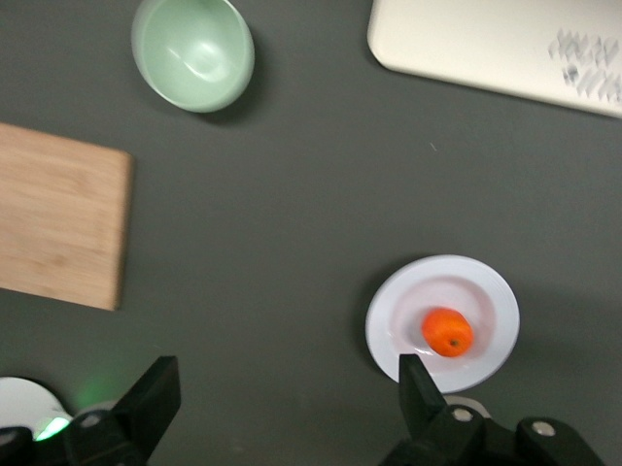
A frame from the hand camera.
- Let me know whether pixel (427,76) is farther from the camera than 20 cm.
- yes
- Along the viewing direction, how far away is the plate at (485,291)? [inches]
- 21.5 in
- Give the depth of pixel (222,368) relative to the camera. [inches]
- 23.8 in
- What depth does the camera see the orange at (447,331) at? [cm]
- 52.5 cm
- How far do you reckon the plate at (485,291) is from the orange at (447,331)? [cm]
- 8.4 cm
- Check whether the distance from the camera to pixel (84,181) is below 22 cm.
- no
